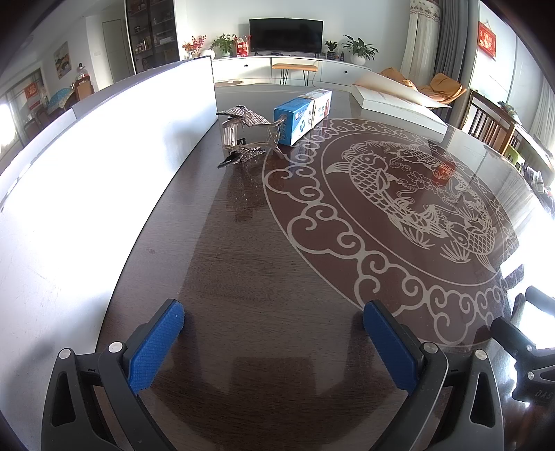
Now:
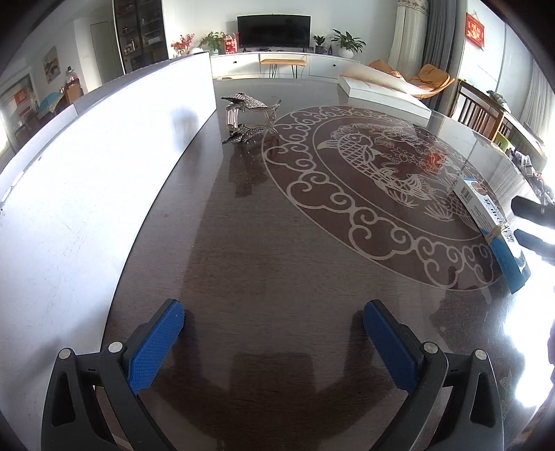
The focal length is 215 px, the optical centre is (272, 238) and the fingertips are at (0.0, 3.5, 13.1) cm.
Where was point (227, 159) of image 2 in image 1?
[224, 183]
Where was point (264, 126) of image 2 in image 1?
[266, 144]
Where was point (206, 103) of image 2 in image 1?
[205, 114]
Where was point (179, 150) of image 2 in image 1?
[173, 169]
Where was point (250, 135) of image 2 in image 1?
[250, 155]
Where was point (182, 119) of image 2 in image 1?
[177, 133]
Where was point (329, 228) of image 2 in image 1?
[333, 279]
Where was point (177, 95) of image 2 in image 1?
[175, 103]
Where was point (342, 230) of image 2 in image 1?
[348, 280]
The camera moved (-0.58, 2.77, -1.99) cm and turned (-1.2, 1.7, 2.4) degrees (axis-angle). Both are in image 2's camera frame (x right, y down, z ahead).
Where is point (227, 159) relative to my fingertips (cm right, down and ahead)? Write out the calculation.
In image 1: (224, 183)
Lens distortion: too large to triangulate
Estimated depth ≈ 19.4 cm
Right of the camera ≈ -4.3 cm
Down from the camera ≈ -7.6 cm
Offset = (right, down, depth) - fingertips = (-4.3, -7.6, 19.4) - (0.0, 3.5, 13.1) = (-4.3, -11.1, 6.3) cm
Between the fingers? no
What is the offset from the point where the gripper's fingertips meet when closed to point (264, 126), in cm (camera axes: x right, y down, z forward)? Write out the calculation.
In image 1: (266, 144)
Lens distortion: too large to triangulate
Estimated depth ≈ 20.2 cm
Right of the camera ≈ -0.8 cm
Down from the camera ≈ -11.8 cm
Offset = (right, down, depth) - fingertips = (-0.8, -11.8, 20.2) - (0.0, 3.5, 13.1) = (-0.8, -15.3, 7.1) cm
Between the fingers? no
